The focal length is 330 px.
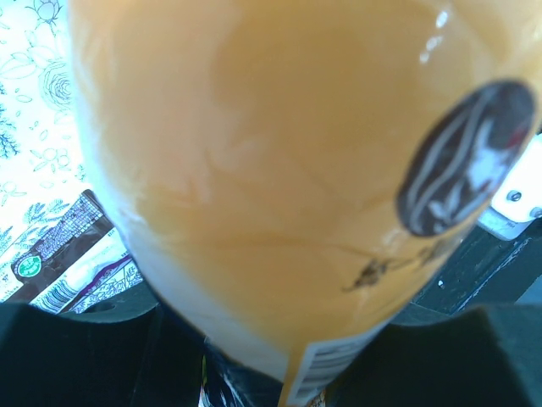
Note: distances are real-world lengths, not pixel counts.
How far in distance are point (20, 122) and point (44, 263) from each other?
0.103m

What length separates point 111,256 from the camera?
9.86 inches

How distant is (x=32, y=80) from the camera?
0.777 ft

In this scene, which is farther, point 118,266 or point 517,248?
point 517,248

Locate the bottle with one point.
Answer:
[279, 170]

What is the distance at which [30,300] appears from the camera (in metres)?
0.236

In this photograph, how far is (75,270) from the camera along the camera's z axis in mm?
243

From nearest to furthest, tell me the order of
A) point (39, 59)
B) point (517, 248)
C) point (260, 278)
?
point (260, 278)
point (39, 59)
point (517, 248)

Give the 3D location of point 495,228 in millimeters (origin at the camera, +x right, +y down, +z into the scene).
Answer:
(117, 11, 166)

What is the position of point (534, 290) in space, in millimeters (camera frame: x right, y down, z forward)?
(335, 104, 406)

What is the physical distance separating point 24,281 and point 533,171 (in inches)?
12.46

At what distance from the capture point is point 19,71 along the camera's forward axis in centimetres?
23.4

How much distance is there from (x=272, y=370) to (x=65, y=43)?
0.278 metres

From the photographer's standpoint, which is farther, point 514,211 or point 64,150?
point 64,150

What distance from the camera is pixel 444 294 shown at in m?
0.369

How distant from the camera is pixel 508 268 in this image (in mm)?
388

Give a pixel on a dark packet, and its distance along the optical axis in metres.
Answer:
(63,246), 0.243 metres

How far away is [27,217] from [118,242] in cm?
6.9

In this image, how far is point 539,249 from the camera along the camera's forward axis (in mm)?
398
